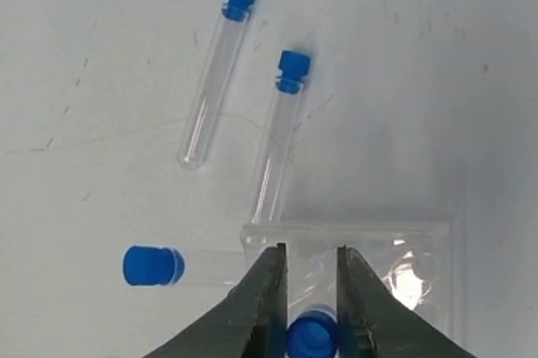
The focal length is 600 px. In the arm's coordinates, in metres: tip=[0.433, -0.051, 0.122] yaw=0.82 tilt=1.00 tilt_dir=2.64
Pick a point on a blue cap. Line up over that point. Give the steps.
Blue cap: pixel (149, 265)
Where the gripper would land: (402, 247)
Offset right in the image ≈ -0.058 m
Offset up in the image ≈ -0.004 m
Image right, in the arm's axes = (cos(yaw), sin(yaw)) = (cos(0.82), sin(0.82)) = (0.682, 0.731)
Image up, in the arm's axes = (-sin(yaw), cos(yaw)) = (-0.731, 0.682)
Move = offset right × image right + offset up × image up = -0.058 × (0.682, 0.731) + (-0.004) × (-0.731, 0.682) = (-0.037, -0.045) m
New position = tip + move = (0.433, -0.051) + (-0.037, -0.045) = (0.396, -0.096) m
Distance to move = √((-0.037)² + (-0.045)²) = 0.058 m
Already lined up (within 0.02 m)? 0.058 ≥ 0.02, so no
